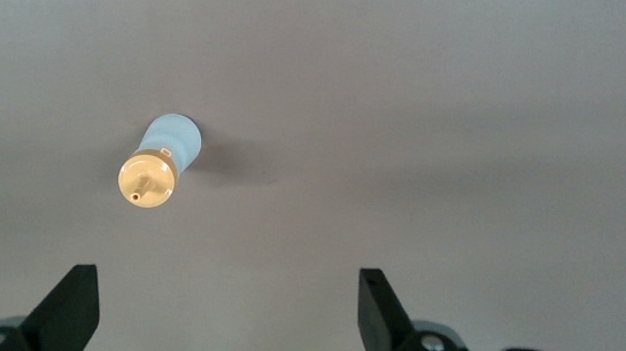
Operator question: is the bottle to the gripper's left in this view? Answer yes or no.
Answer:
yes
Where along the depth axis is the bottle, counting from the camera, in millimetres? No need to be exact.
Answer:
The camera is separated from the bottle by 459 millimetres.
